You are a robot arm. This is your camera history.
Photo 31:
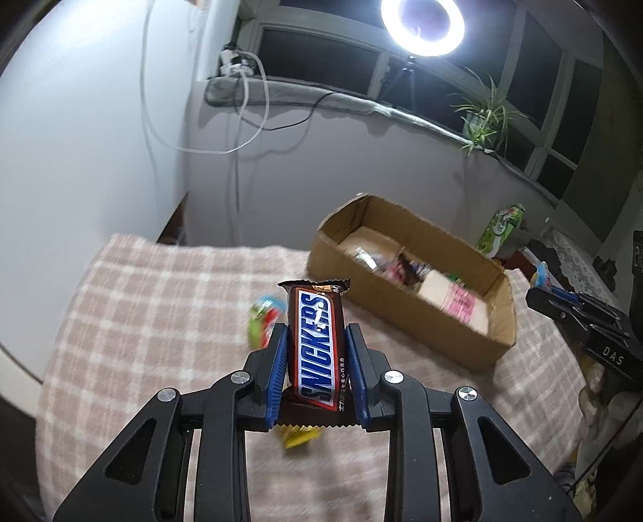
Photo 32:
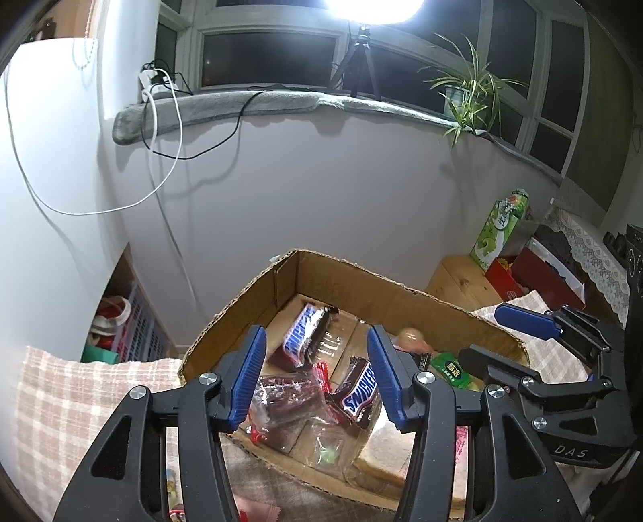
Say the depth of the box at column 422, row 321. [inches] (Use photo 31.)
Approx. 9.1 in
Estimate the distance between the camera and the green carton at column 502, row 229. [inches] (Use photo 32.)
Approx. 25.7 in
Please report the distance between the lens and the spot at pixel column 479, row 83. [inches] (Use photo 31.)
Approx. 21.2 in
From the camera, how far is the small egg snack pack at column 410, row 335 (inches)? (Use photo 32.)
Approx. 9.0 in
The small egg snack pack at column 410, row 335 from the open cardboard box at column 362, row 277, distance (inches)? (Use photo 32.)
Approx. 3.1 in
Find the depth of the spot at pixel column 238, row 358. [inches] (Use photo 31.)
Approx. 7.9 in
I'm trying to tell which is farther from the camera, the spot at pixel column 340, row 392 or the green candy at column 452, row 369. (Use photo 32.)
The green candy at column 452, row 369
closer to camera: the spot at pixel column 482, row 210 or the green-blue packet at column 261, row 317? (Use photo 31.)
The green-blue packet at column 261, row 317
